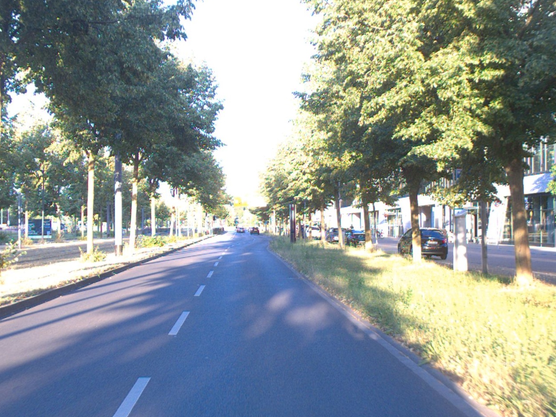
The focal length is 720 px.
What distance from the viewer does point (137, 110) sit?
1073 inches

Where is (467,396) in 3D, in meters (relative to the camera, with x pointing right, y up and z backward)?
(1.74, -1.64, -6.58)

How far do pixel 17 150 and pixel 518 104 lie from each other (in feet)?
133

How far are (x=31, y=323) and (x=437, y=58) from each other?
880 cm

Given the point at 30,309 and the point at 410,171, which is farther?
the point at 410,171

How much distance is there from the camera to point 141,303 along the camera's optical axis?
13791mm

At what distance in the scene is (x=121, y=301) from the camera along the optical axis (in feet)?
46.5

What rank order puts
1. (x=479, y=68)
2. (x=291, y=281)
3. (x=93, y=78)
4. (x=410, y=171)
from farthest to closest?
1. (x=410, y=171)
2. (x=291, y=281)
3. (x=93, y=78)
4. (x=479, y=68)

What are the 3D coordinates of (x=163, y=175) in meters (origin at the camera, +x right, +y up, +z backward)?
(-7.68, 2.11, -47.61)

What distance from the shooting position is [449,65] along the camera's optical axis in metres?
13.5

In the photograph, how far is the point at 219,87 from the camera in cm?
3615

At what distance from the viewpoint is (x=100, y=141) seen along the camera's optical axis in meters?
24.3

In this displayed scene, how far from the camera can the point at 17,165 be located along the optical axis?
157ft

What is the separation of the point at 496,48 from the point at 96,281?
11472mm

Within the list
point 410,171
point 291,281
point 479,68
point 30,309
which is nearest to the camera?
point 30,309

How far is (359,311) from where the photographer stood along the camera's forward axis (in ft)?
42.6

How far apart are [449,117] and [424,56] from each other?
8.46ft

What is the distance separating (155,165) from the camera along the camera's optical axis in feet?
144

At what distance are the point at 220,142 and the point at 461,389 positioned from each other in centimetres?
3064

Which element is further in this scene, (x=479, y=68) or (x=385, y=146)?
(x=385, y=146)

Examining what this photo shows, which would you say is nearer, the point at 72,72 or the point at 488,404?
the point at 488,404

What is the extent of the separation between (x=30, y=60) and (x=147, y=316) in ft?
26.0

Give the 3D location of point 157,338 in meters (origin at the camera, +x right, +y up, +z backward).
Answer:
(-1.62, -1.66, -9.57)
